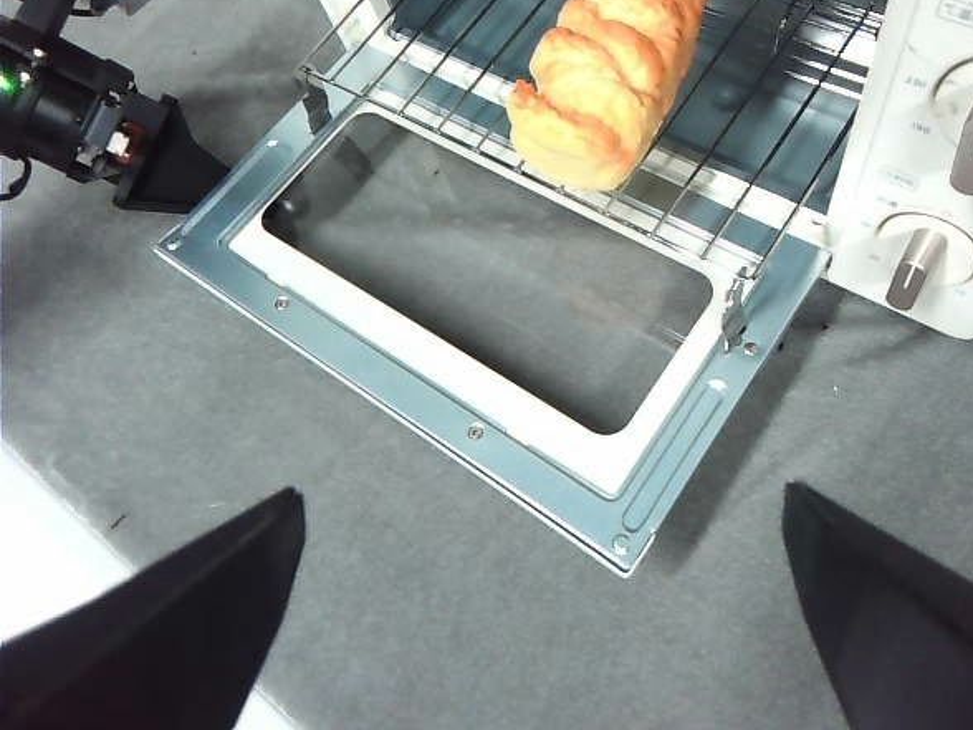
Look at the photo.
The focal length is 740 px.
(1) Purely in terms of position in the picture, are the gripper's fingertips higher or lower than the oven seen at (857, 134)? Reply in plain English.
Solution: In the picture, the gripper's fingertips appear lower than the oven seen at (857, 134).
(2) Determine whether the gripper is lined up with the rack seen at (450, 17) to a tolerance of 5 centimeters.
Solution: nope
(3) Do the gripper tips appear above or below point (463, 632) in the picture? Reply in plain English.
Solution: In the picture, the gripper tips are above point (463, 632).
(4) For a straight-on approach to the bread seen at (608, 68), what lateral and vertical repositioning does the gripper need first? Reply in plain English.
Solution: Adjust 2.5 centimeters right and 6.2 centimeters up.
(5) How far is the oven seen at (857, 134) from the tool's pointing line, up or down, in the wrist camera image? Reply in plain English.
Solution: 4.2 centimeters up in the wrist view.
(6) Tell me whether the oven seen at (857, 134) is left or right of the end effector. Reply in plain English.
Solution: Right, that's it.
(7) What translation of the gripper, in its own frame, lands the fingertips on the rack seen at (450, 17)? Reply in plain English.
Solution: Shift 5.3 centimeters left, 8.4 centimeters up and 36.3 centimeters forward.
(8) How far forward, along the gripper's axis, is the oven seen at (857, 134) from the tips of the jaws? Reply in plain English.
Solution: 15.8 centimeters along the approach axis.
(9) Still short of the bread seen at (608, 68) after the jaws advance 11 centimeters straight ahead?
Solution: yep
